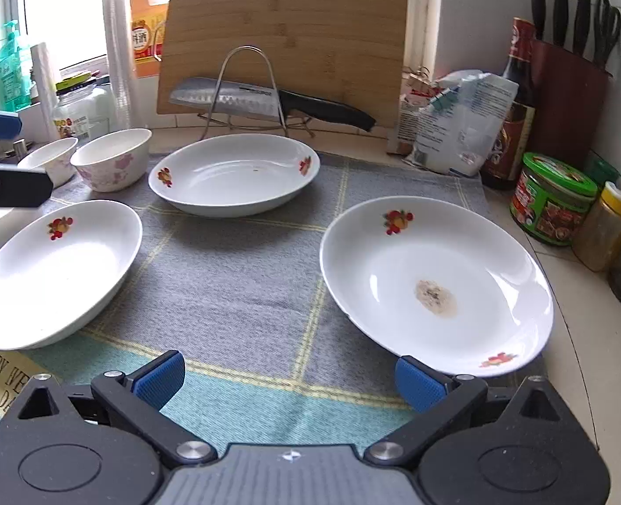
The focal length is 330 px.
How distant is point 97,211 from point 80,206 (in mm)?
24

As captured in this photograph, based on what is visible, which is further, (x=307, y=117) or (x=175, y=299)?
(x=307, y=117)

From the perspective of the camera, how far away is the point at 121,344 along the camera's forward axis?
188mm

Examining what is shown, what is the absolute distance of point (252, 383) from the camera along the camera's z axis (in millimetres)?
176

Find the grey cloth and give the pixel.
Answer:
(240, 285)

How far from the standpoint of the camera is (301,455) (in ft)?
0.17

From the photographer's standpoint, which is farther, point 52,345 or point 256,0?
point 256,0

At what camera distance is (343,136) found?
500 millimetres

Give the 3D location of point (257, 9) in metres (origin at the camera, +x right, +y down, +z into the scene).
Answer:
(-0.067, -0.341, 0.359)

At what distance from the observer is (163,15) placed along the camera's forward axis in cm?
41.3

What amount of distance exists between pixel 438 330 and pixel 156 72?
58.8 cm

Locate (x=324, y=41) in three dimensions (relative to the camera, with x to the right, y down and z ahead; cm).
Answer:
(2.1, -27.9, 36.7)

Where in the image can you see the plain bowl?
[50,155]

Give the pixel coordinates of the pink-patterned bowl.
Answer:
(111, 158)

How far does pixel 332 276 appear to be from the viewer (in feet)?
0.69

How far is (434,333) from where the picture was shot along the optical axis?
204mm

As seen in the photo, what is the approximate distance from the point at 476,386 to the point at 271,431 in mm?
116

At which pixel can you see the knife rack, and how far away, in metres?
(270,67), 0.362 metres

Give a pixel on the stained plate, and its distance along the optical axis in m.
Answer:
(434, 280), 0.247 m

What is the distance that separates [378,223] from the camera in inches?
10.76

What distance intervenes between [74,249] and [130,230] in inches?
3.03

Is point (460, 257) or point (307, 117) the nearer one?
point (460, 257)
